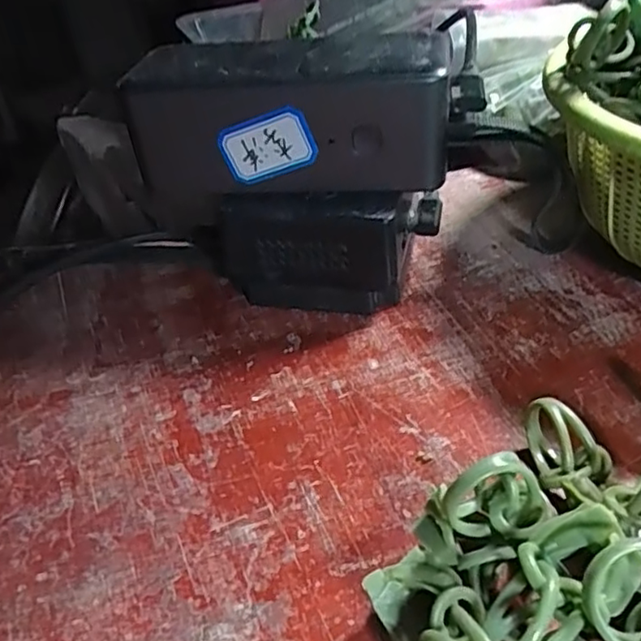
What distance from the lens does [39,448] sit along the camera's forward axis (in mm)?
236

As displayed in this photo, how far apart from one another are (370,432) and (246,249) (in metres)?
0.10

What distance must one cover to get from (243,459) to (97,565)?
5.7cm

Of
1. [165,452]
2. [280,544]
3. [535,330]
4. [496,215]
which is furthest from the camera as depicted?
[496,215]

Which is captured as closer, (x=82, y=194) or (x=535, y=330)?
(x=535, y=330)

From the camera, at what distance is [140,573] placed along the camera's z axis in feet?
0.63

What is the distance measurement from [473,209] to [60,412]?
228 millimetres

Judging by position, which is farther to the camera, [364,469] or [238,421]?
[238,421]

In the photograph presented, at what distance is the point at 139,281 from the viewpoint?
1.034ft

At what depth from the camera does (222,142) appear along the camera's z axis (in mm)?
251

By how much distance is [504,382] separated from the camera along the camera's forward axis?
9.50 inches

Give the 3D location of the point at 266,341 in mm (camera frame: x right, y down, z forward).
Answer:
(-23, 9, 272)

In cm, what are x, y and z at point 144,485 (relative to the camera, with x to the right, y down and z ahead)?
(-6.1, 5.7, 21.8)

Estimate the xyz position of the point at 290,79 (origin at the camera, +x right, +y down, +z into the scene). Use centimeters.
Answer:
(-1.1, -9.2, 24.2)

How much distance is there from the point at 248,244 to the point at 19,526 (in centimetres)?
14.2

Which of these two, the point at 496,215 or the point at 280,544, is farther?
the point at 496,215

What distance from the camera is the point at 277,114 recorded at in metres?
0.24

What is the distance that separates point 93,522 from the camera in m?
0.21

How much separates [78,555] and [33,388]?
0.289 feet

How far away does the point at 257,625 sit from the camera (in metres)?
0.18

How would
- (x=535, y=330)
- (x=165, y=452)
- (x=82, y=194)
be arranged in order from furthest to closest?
(x=82, y=194) → (x=535, y=330) → (x=165, y=452)

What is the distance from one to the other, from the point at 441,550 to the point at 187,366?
0.14 metres

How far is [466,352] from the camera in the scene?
0.837 ft
